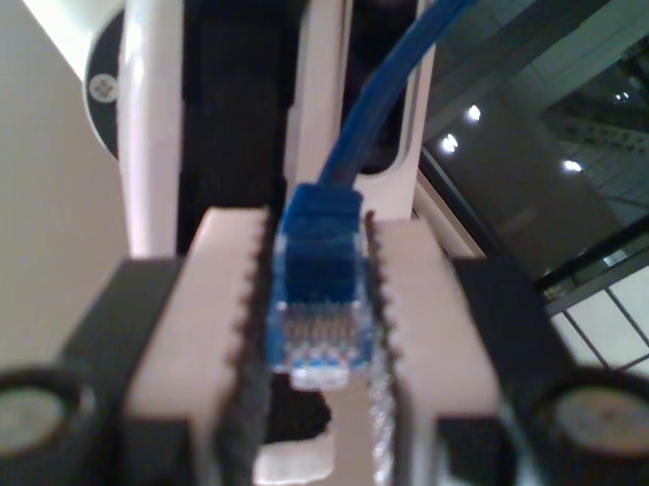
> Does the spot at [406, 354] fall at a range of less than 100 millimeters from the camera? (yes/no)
Yes
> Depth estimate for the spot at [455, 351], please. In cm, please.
About 8.4 centimeters
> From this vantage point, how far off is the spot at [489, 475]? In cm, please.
About 6.8 centimeters
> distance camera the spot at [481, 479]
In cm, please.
About 6.5 centimeters
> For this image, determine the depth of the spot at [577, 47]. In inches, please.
About 111.6 inches
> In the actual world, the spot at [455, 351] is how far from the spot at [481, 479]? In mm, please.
About 21 millimeters
